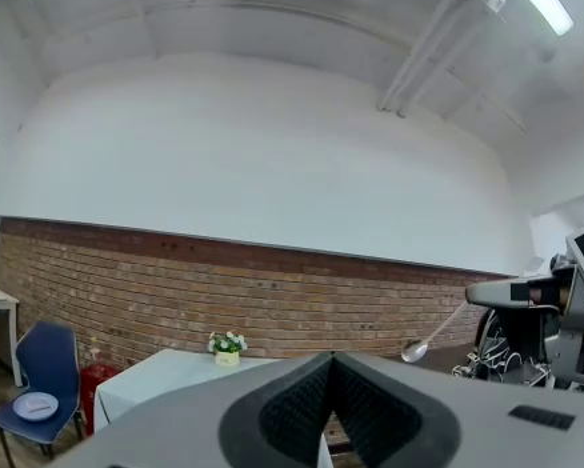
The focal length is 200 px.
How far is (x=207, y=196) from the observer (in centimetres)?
114.5

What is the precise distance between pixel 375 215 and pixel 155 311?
59.14 inches

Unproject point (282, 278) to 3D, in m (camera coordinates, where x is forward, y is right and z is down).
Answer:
(1.206, -0.064, 0.265)

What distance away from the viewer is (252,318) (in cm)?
112.7

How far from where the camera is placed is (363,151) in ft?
4.465

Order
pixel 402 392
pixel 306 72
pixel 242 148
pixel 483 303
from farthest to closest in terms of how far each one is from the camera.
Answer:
pixel 306 72, pixel 242 148, pixel 483 303, pixel 402 392

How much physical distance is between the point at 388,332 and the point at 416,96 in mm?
1910

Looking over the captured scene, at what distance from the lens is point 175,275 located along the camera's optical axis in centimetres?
114.7

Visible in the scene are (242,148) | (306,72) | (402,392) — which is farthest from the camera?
(306,72)

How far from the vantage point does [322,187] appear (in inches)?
48.93

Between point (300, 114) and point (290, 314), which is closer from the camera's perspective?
point (290, 314)

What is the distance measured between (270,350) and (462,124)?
2885 millimetres

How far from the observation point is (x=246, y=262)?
1.210 meters

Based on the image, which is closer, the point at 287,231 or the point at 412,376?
the point at 412,376

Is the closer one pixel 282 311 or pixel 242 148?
pixel 282 311

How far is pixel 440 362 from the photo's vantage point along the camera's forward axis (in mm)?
902

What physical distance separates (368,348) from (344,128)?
158.1 centimetres

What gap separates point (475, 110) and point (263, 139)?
2.189m

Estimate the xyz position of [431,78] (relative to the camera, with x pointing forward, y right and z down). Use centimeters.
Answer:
(114.8, 102.2, -127.4)

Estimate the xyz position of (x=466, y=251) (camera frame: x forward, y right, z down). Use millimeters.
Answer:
(1282, 1424, 115)

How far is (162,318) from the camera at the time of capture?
107.0 centimetres

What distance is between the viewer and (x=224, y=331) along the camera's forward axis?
109.0 centimetres

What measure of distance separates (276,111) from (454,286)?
6.456 ft
